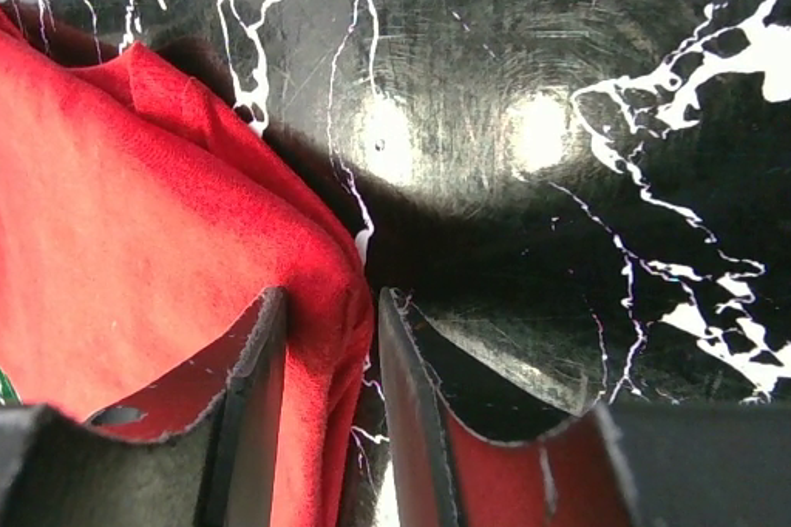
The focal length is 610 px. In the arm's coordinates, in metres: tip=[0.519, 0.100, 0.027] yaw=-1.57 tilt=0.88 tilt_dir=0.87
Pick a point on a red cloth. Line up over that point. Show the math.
Red cloth: at (138, 217)
Spot straight below the gripper: (331, 298)
Error right in the picture ≈ -0.074 m
Error up in the picture ≈ 0.006 m
Picture right, in the arm's axes = (cos(yaw), sin(yaw)) = (cos(-1.57), sin(-1.57)) = (0.001, -1.000)
Picture up, in the arm's axes = (-sin(yaw), cos(yaw)) = (1.000, 0.001)
Move = error right × picture right + error up × picture up = -0.074 × (0.001, -1.000) + 0.006 × (1.000, 0.001) = (0.006, 0.074) m
New position = tip + move = (0.519, 0.100) + (0.006, 0.074) = (0.525, 0.174) m
Length of the move = √(0.006² + 0.074²) = 0.074 m
Lined up before the move (within 0.02 m)? 0.074 ≥ 0.02, so no
